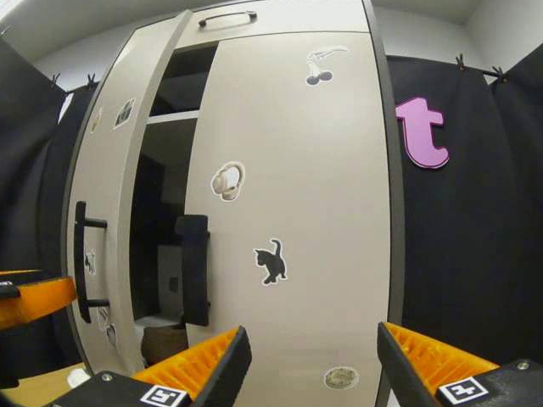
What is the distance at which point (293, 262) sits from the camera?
28.0 centimetres

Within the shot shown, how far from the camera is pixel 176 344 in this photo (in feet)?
1.068

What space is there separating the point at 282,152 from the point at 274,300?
0.189 meters

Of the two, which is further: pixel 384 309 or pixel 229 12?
pixel 229 12

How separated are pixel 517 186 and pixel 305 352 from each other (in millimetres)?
827

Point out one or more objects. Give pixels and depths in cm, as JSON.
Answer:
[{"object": "brown shoe", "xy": [162, 342], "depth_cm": 32.0}]

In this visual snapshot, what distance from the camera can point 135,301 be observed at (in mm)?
518

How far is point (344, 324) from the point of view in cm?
25.7

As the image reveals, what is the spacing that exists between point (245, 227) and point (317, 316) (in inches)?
5.37

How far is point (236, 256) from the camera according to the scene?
0.968 ft

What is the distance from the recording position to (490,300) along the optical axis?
0.541 m

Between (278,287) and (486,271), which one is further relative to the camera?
(486,271)

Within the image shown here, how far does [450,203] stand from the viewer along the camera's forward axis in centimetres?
65.8

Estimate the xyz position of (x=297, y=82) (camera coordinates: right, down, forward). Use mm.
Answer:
(30, -179, 319)

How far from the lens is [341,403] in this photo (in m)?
0.239

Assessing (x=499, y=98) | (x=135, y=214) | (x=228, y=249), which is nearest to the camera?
(x=228, y=249)

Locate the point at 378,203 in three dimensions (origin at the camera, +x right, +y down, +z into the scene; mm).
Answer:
(113, 1, 270)

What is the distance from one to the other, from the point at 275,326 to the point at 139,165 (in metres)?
0.475
